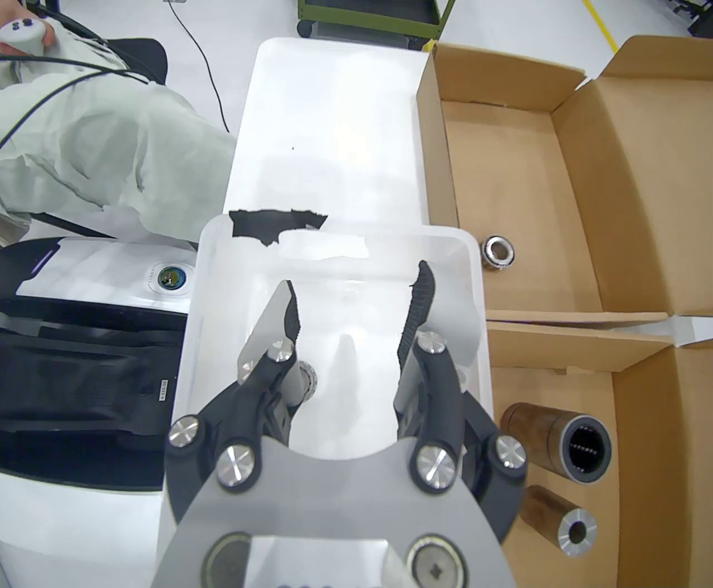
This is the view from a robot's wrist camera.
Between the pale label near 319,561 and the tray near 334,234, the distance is 172 mm.
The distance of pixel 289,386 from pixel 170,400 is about 593 mm.
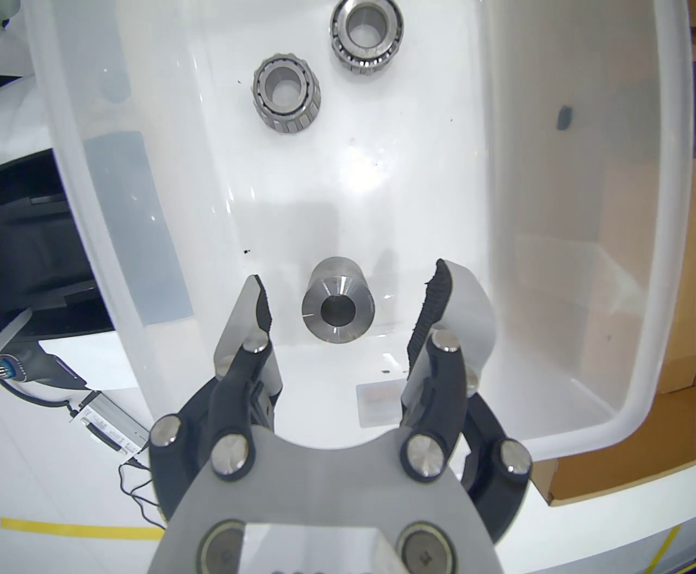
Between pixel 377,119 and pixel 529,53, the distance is 81 mm.
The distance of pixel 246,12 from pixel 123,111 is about 95 mm.
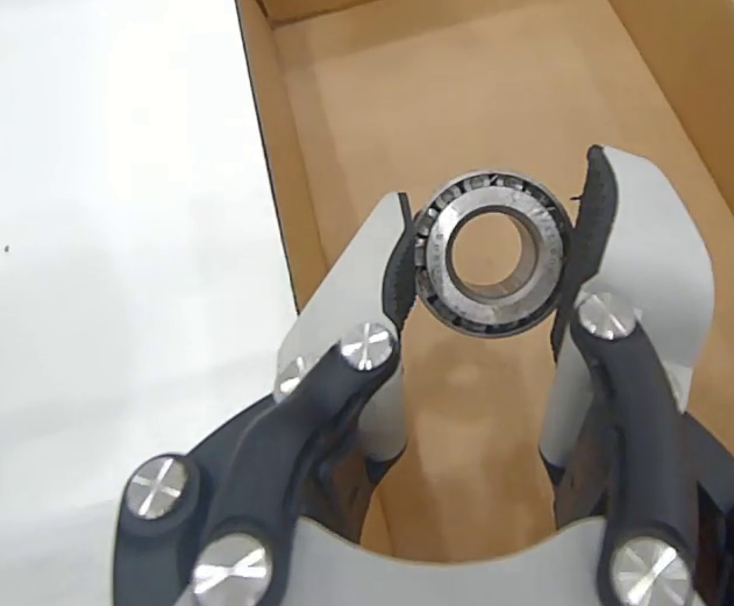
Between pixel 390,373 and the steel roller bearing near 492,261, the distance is 181 mm.
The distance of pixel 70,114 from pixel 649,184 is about 342 mm.
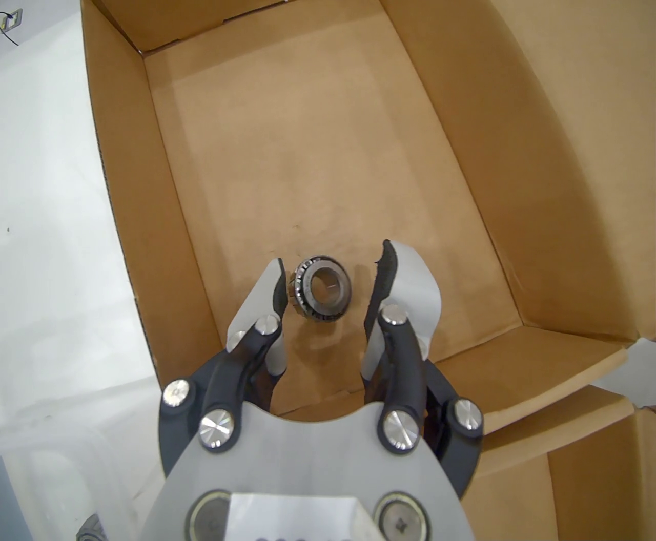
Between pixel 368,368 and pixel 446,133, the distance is 168 mm.
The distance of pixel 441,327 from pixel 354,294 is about 62 mm.
